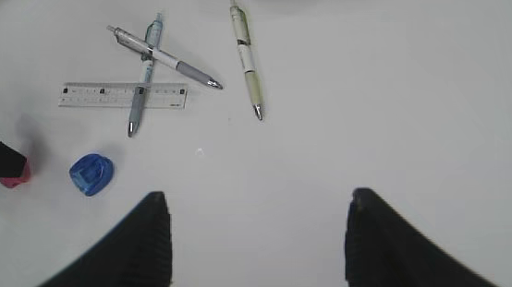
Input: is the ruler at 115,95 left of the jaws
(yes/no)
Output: Yes.
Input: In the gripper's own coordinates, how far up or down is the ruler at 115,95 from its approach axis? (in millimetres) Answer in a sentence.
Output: In the end effector's frame, the vertical correction needed to align with the ruler at 115,95 is 127 millimetres down.
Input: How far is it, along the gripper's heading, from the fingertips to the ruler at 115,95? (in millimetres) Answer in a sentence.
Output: The remaining forward travel before the fingers are even with the ruler at 115,95 is 380 millimetres.
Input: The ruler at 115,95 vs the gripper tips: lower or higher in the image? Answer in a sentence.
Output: In the image, the ruler at 115,95 appears higher than the gripper tips.
